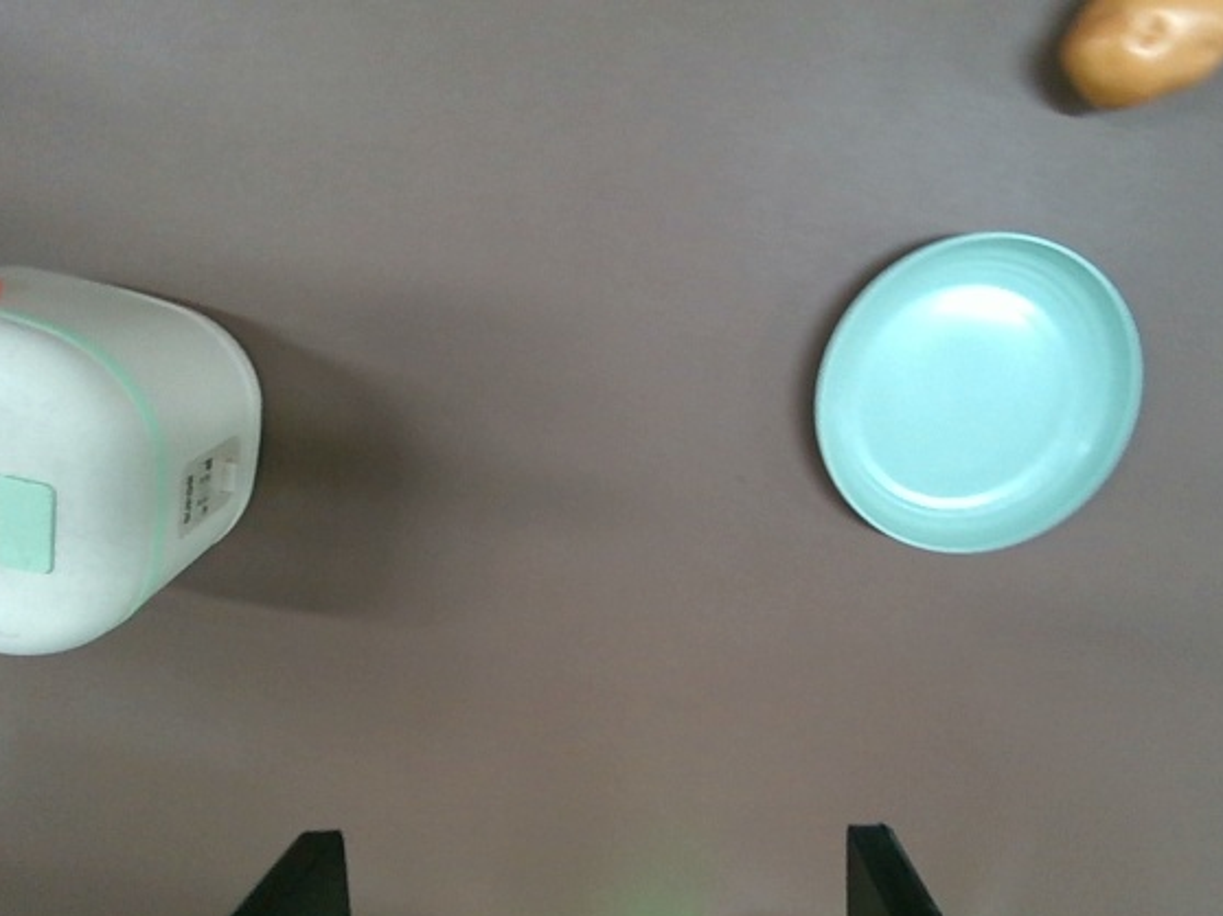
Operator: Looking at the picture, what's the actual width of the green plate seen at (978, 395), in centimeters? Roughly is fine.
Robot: 20 centimeters
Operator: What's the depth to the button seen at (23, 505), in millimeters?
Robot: 368 millimeters
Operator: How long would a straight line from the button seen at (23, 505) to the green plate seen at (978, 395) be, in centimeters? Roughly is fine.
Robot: 51 centimeters
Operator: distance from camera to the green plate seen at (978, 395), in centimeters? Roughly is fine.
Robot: 53 centimeters
